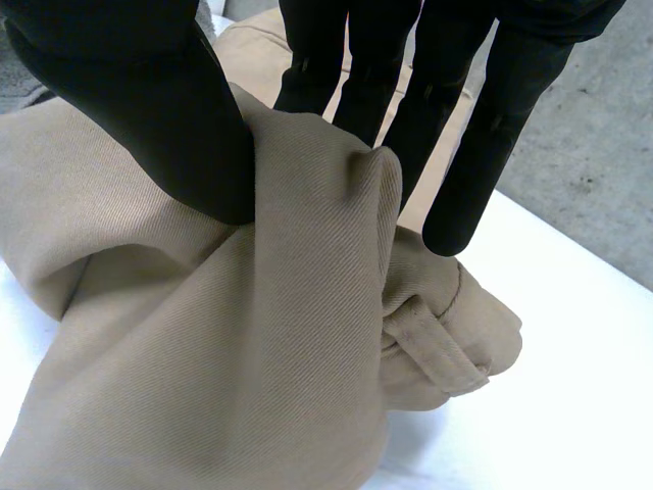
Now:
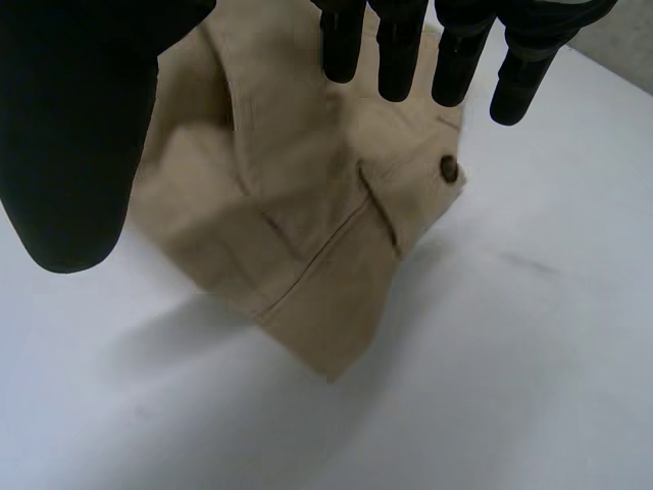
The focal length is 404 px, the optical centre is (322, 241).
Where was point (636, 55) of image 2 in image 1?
[516, 177]
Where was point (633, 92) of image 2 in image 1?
[517, 211]
